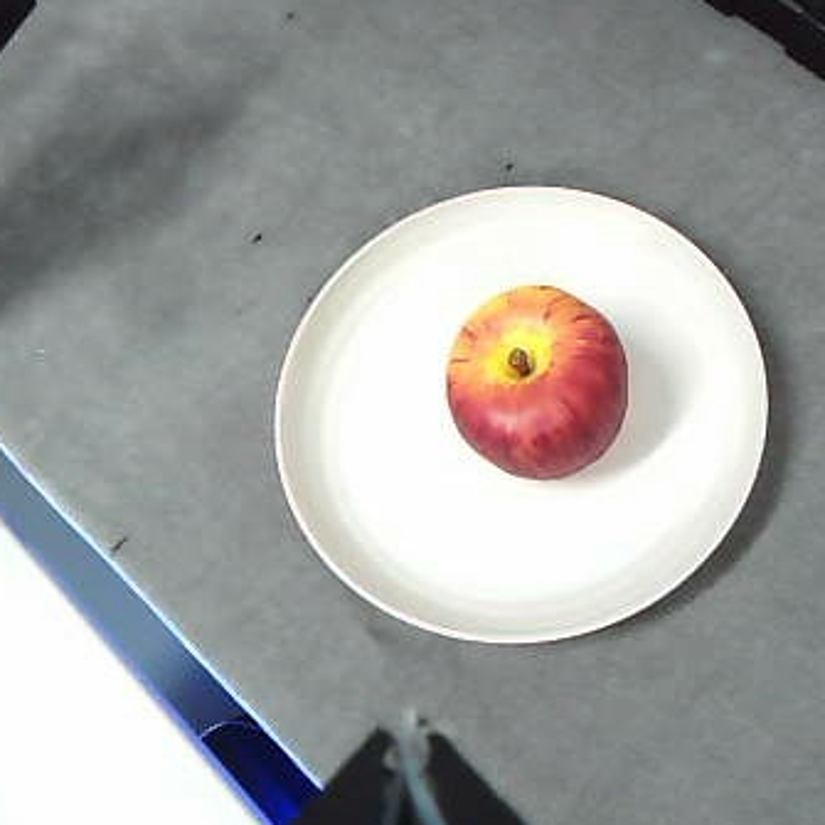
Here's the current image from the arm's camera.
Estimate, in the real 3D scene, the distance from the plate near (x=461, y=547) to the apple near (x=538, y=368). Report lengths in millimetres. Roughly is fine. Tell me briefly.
Roughly 85 mm.
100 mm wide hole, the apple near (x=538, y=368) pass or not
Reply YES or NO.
YES
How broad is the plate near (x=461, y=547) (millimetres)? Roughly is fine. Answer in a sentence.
It's about 201 mm across.
